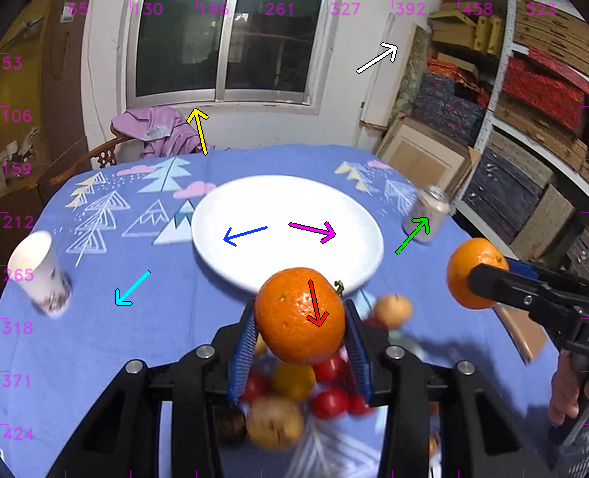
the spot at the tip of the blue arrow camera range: 318 mm.
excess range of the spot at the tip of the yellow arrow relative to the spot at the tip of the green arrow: 757 mm.
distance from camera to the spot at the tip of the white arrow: 1066 mm.
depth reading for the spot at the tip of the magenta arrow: 365 mm.
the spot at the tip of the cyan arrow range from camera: 222 mm.
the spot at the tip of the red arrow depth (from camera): 93 mm.
